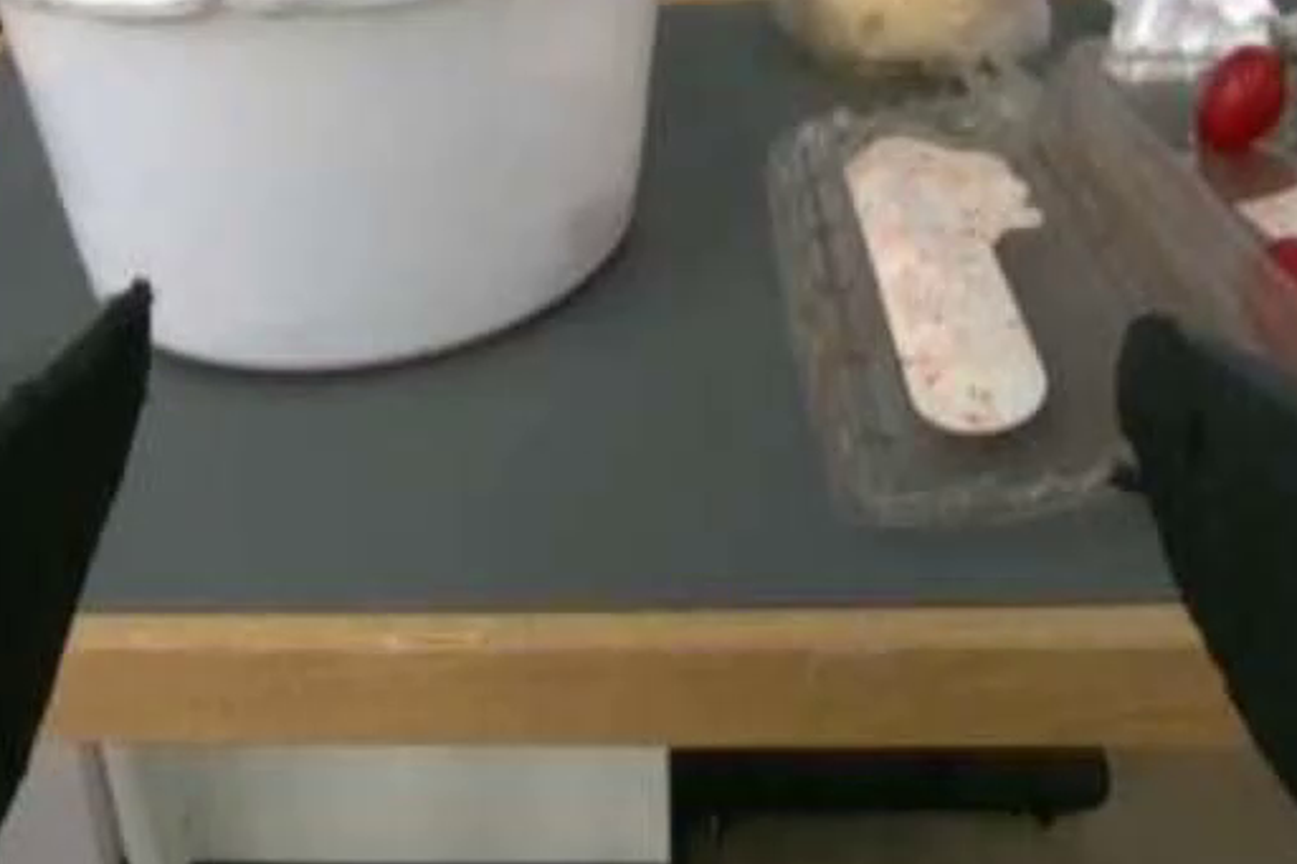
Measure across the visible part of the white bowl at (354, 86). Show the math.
Real span ~ 17.7 cm
Edge pixels: (40, 136), (648, 41)
Span in pixels = sqrt((648 - 40)**2 + (136 - 41)**2) = 615 px
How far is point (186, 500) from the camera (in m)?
0.31
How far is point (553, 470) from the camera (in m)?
0.32
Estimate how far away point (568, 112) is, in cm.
34.7
